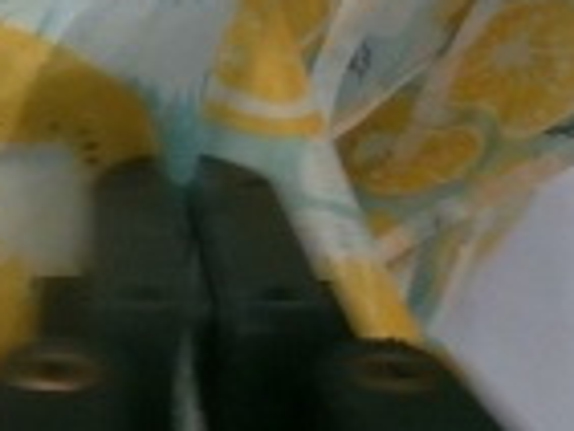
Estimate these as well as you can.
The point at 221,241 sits 9.1 cm from the camera.
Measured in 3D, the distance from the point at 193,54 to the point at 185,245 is 2.4 cm.
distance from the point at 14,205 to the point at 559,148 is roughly 15.7 cm
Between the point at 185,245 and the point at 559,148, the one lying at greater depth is the point at 559,148.
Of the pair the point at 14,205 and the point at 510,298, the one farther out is the point at 510,298.
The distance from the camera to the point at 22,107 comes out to 9.2 cm.
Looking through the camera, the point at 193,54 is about 10.4 cm away.
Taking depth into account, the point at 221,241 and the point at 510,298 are 30.1 cm apart.
